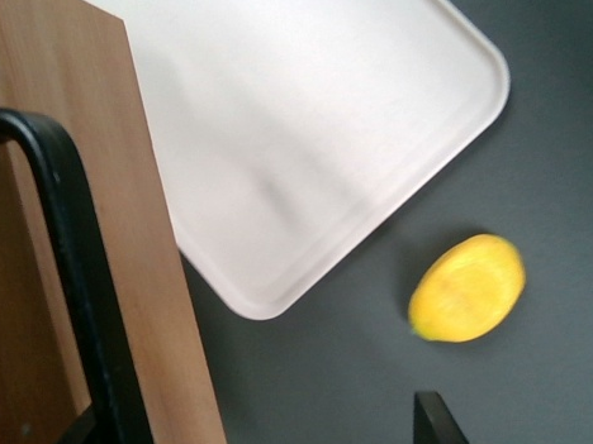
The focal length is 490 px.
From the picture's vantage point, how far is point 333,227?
14.43 inches

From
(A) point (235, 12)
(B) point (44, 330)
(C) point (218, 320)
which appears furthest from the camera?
(C) point (218, 320)

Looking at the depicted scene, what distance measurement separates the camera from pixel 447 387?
36.1 cm

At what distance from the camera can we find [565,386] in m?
0.34

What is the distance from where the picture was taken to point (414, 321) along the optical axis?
33.0cm

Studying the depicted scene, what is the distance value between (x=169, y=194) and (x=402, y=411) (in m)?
0.25

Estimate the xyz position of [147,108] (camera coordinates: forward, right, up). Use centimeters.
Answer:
(39.7, -12.1, 9.2)

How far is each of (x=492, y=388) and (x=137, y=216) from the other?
0.29m

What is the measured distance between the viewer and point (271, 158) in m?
0.37

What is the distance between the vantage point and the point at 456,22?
32.5 centimetres

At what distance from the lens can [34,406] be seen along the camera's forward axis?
0.14 metres

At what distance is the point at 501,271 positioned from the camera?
1.009 ft

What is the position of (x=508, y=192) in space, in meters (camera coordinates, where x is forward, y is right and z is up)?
(0.333, 0.145, 0.020)

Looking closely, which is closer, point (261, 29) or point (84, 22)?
point (84, 22)

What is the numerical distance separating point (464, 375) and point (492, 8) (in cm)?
25.7

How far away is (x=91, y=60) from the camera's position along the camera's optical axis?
198mm

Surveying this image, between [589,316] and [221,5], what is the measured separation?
34.5cm

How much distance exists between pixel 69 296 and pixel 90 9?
0.14 metres

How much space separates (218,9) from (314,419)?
331 mm

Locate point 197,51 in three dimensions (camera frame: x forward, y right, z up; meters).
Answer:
(0.380, -0.077, 0.132)

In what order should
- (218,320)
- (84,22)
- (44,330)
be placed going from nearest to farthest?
(44,330)
(84,22)
(218,320)

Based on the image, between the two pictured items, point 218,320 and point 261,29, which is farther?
point 218,320
